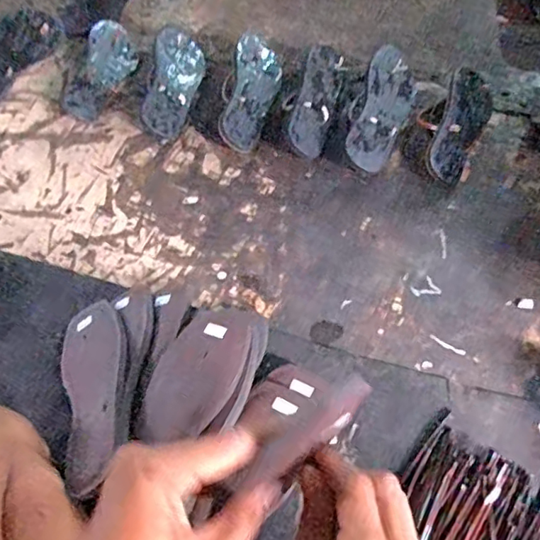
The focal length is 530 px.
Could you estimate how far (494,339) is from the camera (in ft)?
2.094

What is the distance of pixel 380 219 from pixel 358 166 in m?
0.096

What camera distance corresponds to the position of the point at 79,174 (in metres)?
0.848

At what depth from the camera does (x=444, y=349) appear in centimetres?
63.2

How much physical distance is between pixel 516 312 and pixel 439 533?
11.42 inches

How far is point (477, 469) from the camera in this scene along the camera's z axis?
1.746 feet

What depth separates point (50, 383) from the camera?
631 millimetres

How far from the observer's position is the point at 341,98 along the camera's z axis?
0.896 meters

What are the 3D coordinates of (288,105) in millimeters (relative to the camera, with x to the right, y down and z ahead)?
(29, -267, 864)

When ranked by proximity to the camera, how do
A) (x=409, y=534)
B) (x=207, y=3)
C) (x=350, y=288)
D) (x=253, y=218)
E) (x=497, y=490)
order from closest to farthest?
(x=409, y=534), (x=497, y=490), (x=350, y=288), (x=253, y=218), (x=207, y=3)

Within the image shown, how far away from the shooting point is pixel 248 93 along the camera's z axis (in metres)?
0.867

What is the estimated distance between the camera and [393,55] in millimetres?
863

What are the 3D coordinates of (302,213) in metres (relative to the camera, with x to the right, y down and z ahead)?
(0.048, -0.082, 0.780)

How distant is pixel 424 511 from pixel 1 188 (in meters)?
0.746

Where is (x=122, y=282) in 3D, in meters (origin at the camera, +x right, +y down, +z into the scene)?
(-0.204, 0.017, 0.737)

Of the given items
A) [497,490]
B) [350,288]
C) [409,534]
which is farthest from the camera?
[350,288]

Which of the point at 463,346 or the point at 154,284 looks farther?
the point at 154,284

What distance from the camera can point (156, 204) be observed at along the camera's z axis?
2.649 feet

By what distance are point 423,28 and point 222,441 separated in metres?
0.987

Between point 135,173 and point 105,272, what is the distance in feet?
0.601

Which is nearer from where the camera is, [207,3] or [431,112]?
[431,112]

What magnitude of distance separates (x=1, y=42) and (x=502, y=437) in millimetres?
1044
